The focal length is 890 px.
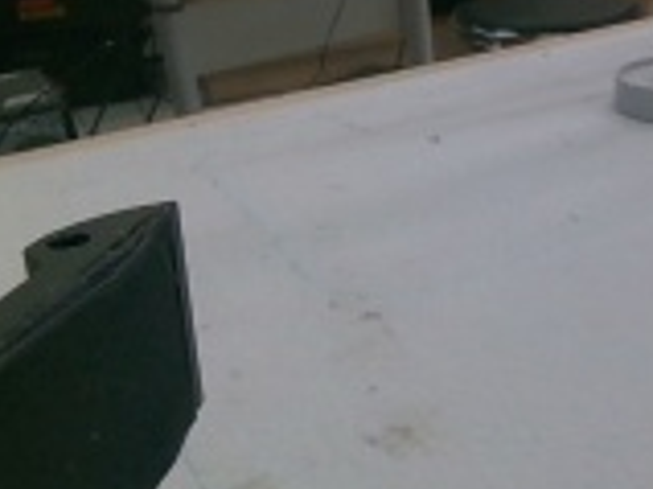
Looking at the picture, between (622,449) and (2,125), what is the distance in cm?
148.4

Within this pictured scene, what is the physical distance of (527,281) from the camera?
258 mm

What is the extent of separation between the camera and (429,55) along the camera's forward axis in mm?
2179

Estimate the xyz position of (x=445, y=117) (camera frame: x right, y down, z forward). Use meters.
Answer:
(0.054, -0.058, 0.400)

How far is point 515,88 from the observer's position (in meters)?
0.43

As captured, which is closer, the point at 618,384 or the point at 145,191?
the point at 618,384

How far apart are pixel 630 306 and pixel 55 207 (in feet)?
0.72

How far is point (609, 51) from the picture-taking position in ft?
1.54

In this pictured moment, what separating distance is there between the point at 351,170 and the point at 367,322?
0.12 meters

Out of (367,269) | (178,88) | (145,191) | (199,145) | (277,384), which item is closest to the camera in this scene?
(277,384)

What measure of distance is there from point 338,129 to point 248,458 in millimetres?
220

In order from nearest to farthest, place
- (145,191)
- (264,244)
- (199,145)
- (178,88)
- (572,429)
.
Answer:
(572,429)
(264,244)
(145,191)
(199,145)
(178,88)

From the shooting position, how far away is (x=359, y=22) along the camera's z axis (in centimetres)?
209.7

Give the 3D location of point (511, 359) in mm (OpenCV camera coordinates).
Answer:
(47, 29, 224)

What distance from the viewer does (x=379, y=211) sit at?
12.45 inches

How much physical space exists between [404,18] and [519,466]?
1.99 metres

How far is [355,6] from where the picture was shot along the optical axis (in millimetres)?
2078

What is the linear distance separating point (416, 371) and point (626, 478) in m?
0.06

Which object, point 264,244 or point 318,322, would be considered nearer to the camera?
point 318,322

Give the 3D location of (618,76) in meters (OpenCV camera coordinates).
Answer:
(0.130, -0.076, 0.381)

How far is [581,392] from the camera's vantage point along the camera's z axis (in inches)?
8.18

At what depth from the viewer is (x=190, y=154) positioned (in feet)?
1.29

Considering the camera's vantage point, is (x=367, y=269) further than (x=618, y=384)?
Yes
